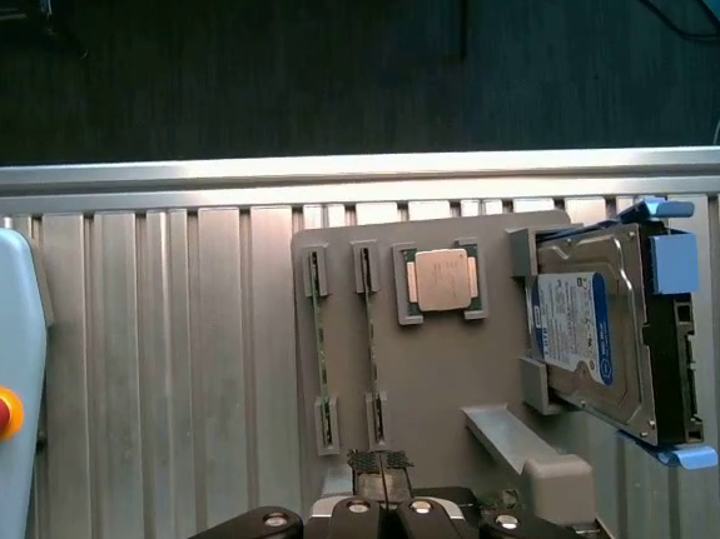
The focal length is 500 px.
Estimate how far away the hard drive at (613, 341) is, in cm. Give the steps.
True size ≈ 10.0 cm
Endpoints: (609, 227), (617, 426)
Size in pixels = √((617 − 609)² + (426 − 227)²) = 199 px
Distance = focal length × true size ÷ size in pixels = 500 × 10.0 ÷ 199 = 25.1 cm
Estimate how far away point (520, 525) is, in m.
0.10
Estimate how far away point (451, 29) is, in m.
1.25
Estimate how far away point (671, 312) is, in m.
0.22
